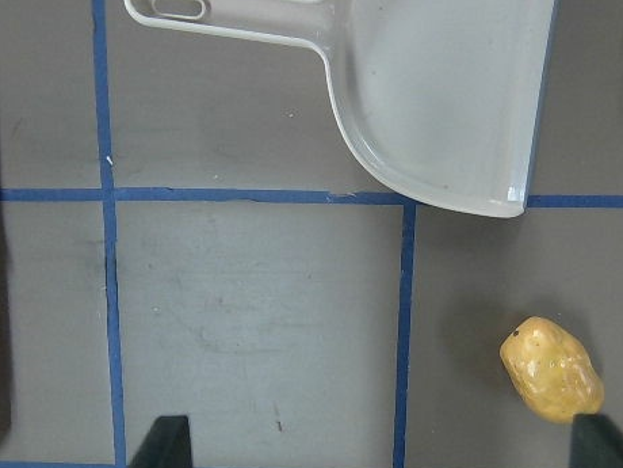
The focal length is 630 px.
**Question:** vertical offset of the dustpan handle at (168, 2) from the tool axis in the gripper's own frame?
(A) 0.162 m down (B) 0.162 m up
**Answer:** B

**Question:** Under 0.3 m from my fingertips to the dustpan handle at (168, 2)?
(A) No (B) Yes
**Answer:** A

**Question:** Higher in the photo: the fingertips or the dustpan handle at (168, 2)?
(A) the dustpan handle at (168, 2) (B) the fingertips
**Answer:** A

